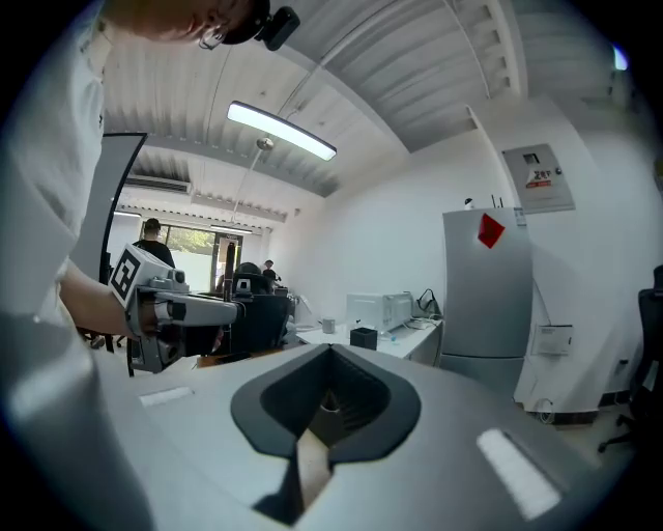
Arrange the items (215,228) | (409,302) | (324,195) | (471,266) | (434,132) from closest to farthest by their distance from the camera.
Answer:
(471,266), (409,302), (434,132), (324,195), (215,228)

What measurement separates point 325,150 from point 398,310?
1.720 meters

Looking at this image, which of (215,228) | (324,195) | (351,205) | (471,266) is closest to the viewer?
(471,266)

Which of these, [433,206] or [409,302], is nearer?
[409,302]

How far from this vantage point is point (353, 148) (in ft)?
6.118

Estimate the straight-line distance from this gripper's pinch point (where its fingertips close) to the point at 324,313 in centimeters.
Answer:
251.6

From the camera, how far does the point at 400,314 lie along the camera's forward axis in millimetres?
1011

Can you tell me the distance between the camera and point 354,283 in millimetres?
2132

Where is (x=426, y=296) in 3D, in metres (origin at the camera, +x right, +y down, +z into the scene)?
(0.940, 0.322, 1.418)

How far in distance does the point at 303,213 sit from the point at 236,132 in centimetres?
209.1

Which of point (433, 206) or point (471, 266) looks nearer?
point (471, 266)

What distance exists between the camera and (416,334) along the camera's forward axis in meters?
0.893

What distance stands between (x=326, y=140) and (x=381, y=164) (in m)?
0.833

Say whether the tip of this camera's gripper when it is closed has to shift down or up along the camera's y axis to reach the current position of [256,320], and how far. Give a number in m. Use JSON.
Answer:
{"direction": "down", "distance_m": 0.246}

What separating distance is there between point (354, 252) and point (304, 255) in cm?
132.9

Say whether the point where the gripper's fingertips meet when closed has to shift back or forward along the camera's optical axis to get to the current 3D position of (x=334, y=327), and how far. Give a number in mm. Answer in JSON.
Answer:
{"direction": "forward", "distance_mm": 869}

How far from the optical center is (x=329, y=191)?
9.128ft

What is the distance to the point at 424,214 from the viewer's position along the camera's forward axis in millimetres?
1502

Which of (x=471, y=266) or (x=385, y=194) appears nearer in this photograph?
(x=471, y=266)

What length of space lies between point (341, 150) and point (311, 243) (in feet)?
5.591

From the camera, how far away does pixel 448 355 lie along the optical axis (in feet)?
2.328

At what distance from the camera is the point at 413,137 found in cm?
153.4

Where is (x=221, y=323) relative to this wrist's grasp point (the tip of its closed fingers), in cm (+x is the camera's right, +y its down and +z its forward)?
(-11.9, 1.4, 4.3)

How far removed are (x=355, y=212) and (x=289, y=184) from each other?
1.220m

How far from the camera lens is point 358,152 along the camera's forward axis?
6.352 ft

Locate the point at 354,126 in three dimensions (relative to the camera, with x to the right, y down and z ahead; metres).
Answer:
(0.266, -1.647, 1.502)

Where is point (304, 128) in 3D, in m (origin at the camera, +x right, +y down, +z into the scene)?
(-0.348, -1.660, 1.543)
